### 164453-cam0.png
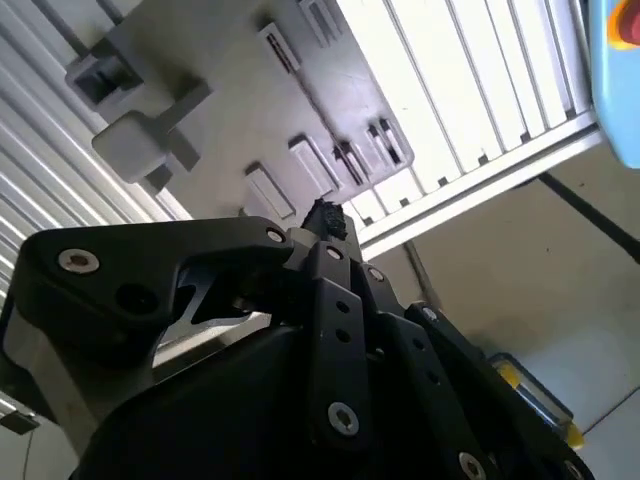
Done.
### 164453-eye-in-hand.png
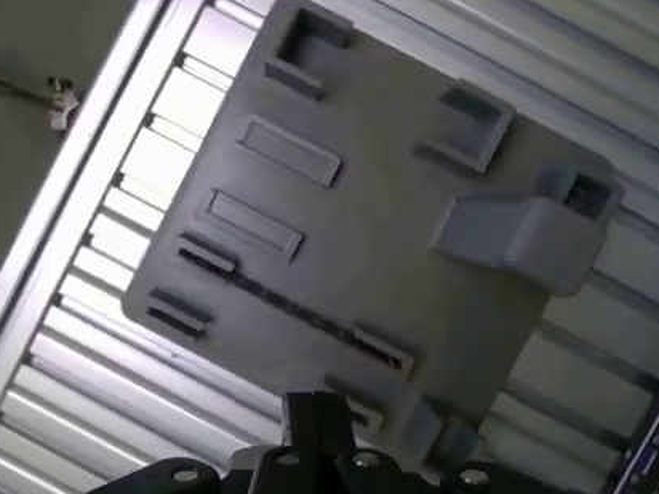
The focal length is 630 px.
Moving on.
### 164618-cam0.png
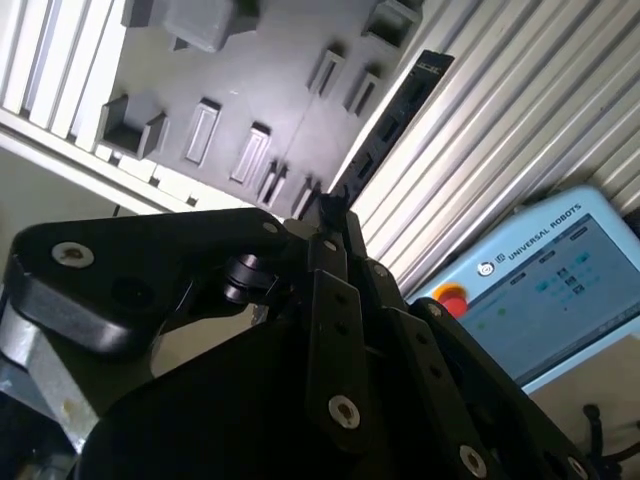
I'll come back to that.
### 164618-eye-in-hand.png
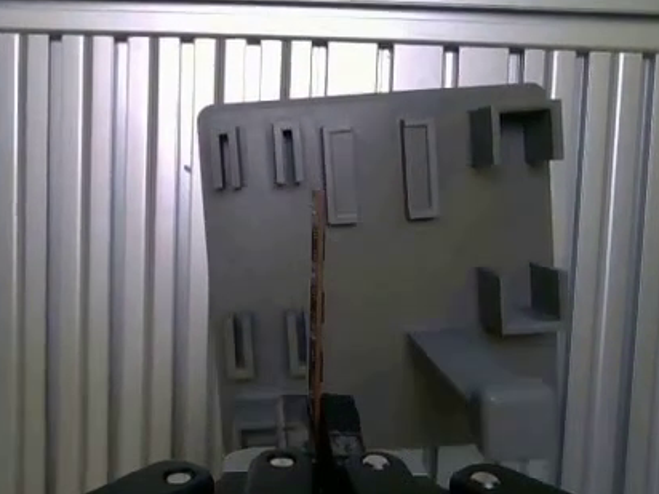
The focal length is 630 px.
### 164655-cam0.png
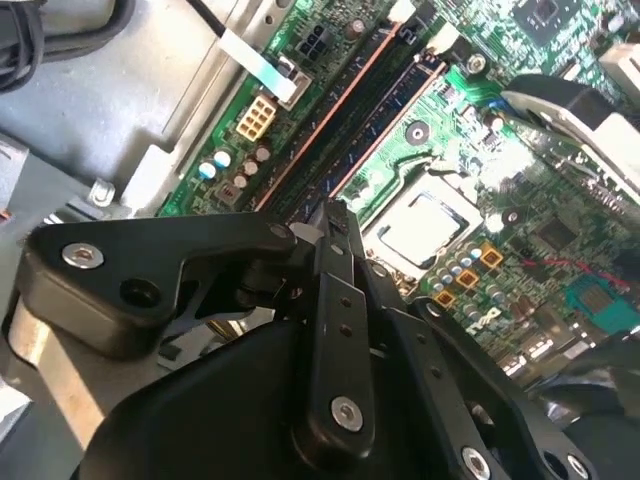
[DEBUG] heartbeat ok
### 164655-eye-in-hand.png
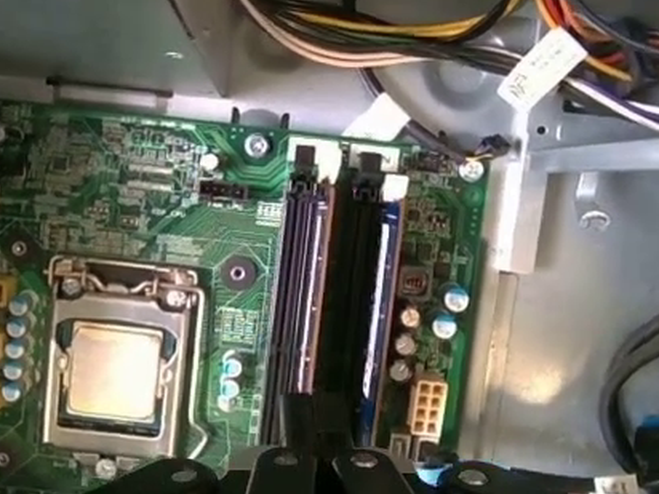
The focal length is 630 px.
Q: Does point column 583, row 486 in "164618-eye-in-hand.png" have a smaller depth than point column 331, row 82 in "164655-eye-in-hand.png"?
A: No
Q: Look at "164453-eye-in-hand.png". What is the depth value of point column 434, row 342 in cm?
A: 37.2
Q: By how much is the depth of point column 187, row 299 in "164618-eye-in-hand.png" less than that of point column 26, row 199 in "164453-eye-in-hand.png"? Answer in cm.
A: 73.5
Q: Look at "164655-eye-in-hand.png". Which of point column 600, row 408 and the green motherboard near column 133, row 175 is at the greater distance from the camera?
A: point column 600, row 408
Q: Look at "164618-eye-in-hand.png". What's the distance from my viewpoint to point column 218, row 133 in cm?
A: 35.0
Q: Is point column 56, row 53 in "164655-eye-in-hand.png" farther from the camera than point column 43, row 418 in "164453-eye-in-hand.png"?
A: No
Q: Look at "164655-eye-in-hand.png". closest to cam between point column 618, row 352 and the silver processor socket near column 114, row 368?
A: silver processor socket near column 114, row 368
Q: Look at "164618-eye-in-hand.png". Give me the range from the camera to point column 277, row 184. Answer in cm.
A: 36.9
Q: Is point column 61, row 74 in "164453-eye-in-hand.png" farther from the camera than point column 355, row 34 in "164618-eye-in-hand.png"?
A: Yes
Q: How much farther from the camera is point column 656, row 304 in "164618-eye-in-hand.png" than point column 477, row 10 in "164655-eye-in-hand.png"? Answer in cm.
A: 19.0
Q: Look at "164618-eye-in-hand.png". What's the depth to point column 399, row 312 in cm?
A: 38.8
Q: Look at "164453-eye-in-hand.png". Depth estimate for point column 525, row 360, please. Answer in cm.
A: 38.3
